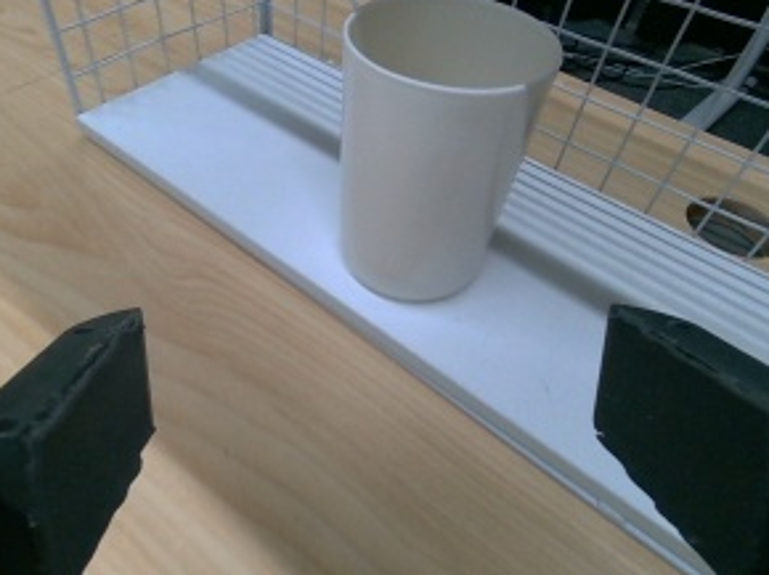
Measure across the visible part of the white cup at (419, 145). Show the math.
Real span ≈ 6.2 cm
Endpoints: (343, 145), (523, 145)
Span in pixels = 523 − 343 = 180 px
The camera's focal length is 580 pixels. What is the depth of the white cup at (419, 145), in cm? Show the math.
Depth = focal length × real span ÷ span in pixels = 580 × 6.2 ÷ 180 = 20.0 cm
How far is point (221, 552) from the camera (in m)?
0.20
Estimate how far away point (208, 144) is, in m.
0.31
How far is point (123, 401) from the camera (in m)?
0.08
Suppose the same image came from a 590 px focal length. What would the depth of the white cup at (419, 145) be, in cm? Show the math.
Depth = focal length × real span ÷ span in pixels = 590 × 6.2 ÷ 180 = 20.3 cm
